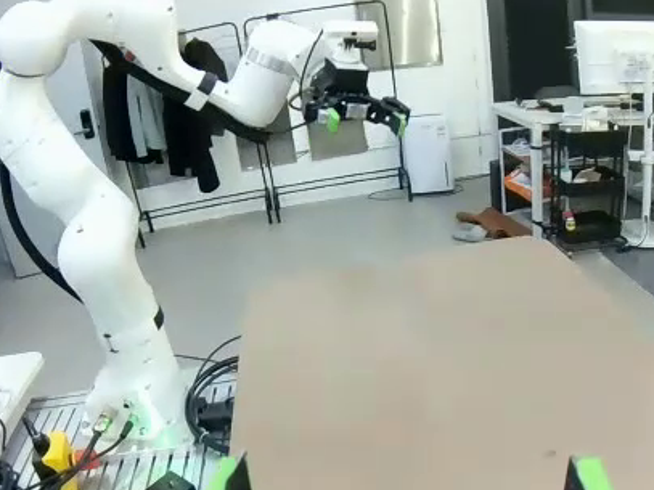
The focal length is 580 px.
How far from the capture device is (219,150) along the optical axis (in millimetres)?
4151

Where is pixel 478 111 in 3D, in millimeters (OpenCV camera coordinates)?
(1102, -1008, 4144)

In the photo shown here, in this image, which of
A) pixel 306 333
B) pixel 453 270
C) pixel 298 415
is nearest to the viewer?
pixel 298 415

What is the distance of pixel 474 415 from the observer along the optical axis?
2.063 ft

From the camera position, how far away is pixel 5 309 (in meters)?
3.53

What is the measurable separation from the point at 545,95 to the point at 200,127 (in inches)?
94.94

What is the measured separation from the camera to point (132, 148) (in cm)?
385.1

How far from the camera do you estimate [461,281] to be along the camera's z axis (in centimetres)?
95.3

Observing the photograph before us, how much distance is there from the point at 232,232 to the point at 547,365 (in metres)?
3.48

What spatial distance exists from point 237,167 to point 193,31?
104.7 cm

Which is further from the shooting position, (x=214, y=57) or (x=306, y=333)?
(x=214, y=57)

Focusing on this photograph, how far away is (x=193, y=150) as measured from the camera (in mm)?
3918

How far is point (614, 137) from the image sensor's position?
2729 mm

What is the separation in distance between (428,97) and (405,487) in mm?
3831

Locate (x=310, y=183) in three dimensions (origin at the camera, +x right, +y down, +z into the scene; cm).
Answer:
(-12.2, -45.2, 427.8)

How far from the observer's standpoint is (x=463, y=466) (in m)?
0.56

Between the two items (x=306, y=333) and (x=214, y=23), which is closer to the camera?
(x=306, y=333)

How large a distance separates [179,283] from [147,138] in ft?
3.84

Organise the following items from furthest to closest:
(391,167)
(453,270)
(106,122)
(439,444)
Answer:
(391,167), (106,122), (453,270), (439,444)

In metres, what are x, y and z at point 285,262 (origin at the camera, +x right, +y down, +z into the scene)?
(-0.243, 0.100, 3.363)

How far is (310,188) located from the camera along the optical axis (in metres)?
4.29

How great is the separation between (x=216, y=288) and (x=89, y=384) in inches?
37.82
